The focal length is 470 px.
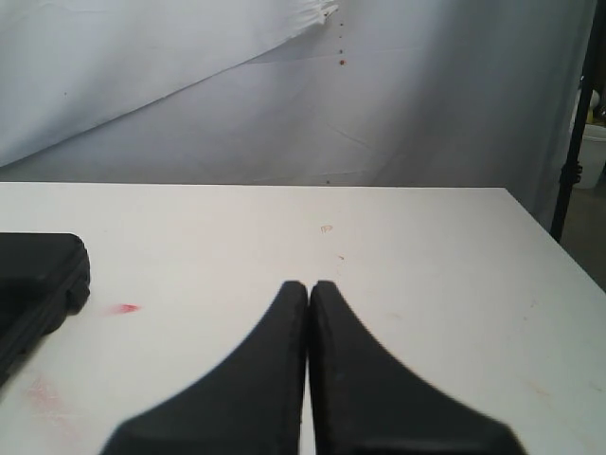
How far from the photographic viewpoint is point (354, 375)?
0.238ft

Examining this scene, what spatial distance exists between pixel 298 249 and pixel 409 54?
554mm

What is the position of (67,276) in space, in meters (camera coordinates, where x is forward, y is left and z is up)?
(0.421, 0.210, -0.060)

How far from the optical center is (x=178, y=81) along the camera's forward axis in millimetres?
921

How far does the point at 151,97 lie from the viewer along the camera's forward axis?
36.66 inches

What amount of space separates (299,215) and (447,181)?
1.744 ft

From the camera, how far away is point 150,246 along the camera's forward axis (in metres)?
0.546

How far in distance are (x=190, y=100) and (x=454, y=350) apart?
724mm

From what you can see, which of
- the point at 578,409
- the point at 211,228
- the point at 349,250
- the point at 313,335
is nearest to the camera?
the point at 313,335

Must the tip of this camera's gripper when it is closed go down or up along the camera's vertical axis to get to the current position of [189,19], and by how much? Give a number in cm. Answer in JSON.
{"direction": "up", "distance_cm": 38.5}

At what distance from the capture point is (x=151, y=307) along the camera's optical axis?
0.449m

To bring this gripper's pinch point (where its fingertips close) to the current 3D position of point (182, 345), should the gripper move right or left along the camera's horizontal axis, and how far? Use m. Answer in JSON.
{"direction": "left", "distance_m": 0.105}

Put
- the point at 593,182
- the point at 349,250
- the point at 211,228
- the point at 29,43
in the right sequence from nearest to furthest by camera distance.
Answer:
the point at 349,250, the point at 211,228, the point at 29,43, the point at 593,182

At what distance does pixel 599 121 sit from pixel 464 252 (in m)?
2.606

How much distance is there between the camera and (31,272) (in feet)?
1.308

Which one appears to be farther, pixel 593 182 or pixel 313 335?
pixel 593 182

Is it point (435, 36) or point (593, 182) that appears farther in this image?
point (593, 182)

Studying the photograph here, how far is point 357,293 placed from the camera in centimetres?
47.5

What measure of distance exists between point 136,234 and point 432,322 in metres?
0.358

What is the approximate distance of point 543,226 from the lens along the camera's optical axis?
1044mm

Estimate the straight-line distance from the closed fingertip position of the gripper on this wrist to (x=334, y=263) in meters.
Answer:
0.406

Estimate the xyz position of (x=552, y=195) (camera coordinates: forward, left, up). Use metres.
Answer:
(1.011, -0.537, 0.028)

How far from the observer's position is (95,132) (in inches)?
37.83

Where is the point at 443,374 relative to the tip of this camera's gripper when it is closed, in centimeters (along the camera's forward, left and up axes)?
(26.1, -11.3, -10.1)

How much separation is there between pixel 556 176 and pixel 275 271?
0.766m

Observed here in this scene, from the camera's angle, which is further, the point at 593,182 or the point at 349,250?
the point at 593,182

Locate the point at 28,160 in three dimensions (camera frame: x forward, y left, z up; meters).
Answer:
(0.984, 0.570, 0.101)
